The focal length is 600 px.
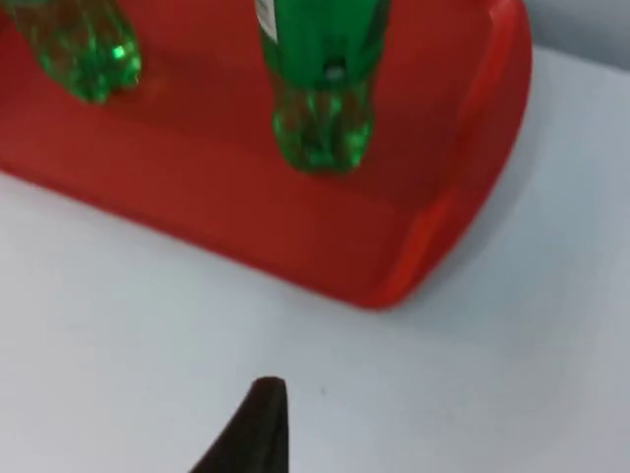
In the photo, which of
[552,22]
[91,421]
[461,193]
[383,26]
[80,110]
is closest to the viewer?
[383,26]

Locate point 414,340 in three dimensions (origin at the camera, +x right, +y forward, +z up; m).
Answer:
(0.057, 0.339, -0.049)

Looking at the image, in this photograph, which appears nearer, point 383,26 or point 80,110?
point 383,26

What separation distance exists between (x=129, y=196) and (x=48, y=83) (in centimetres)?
10.7

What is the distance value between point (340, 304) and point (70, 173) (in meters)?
0.19

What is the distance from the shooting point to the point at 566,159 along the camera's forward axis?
1.248 feet

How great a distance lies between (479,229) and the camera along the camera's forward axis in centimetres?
36.4

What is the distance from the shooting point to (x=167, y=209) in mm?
367

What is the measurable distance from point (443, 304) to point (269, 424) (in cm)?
26.6

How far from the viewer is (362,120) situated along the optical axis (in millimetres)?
340

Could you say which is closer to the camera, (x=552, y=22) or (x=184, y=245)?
(x=184, y=245)

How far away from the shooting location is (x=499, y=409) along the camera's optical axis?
0.32 m

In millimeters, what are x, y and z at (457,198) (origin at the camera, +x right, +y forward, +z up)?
(85, 356, 33)

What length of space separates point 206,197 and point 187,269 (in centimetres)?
4.7

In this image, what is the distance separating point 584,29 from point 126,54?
0.31m

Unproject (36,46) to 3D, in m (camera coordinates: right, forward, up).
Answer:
(-0.163, 0.357, 0.122)

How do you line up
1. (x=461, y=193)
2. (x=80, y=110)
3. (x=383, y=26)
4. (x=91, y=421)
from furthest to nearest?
1. (x=80, y=110)
2. (x=461, y=193)
3. (x=91, y=421)
4. (x=383, y=26)

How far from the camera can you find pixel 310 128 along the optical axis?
33.0 cm

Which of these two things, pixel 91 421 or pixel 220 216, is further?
pixel 220 216

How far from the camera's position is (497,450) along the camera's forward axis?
0.32 meters

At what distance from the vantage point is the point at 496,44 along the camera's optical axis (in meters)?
0.41

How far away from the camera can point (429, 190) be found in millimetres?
370

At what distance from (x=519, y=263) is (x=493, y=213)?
1.37 inches
